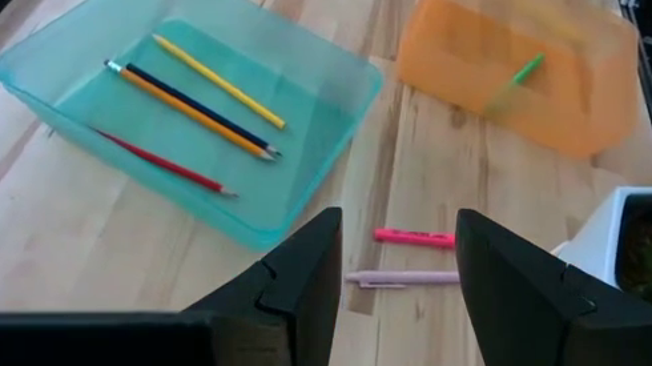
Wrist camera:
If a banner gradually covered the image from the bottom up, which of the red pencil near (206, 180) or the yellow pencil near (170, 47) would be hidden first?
the red pencil
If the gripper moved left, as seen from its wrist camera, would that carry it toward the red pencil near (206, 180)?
yes
